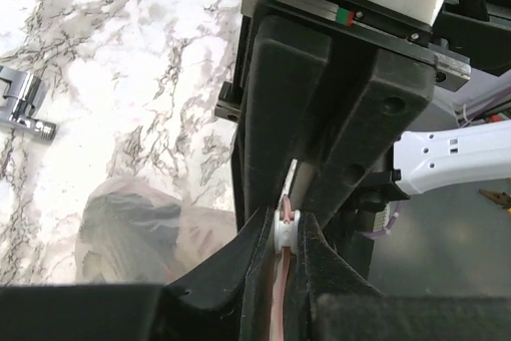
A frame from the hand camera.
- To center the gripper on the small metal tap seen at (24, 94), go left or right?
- left
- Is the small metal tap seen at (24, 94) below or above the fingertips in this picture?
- above
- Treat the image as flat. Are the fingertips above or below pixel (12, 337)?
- above
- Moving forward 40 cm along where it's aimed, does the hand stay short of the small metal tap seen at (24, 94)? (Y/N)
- N
